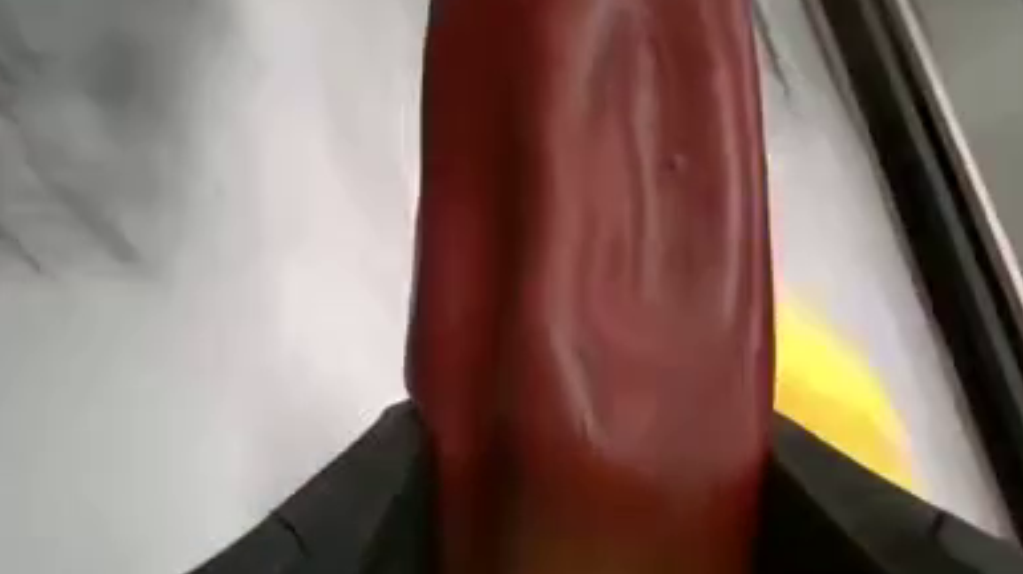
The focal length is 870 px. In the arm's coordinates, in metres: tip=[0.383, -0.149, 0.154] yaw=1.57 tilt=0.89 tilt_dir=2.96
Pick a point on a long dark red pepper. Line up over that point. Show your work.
Long dark red pepper: at (585, 269)
Where the gripper would land: (574, 445)
Gap right in the picture ≈ -0.006 m
Gap up in the picture ≈ 0.009 m
Picture right, in the arm's axes = (cos(yaw), sin(yaw)) = (cos(1.57), sin(1.57)) = (0.001, 1.000)
Picture up, in the arm's axes = (-sin(yaw), cos(yaw)) = (-1.000, 0.001)
Move = gap right × picture right + gap up × picture up = -0.006 × (0.001, 1.000) + 0.009 × (-1.000, 0.001) = (-0.009, -0.006) m
New position = tip + move = (0.383, -0.149) + (-0.009, -0.006) = (0.374, -0.155) m
Distance to move = √((-0.009)² + (-0.006)²) = 0.011 m
Lined up already (within 0.02 m)? 0.011 < 0.02, so yes
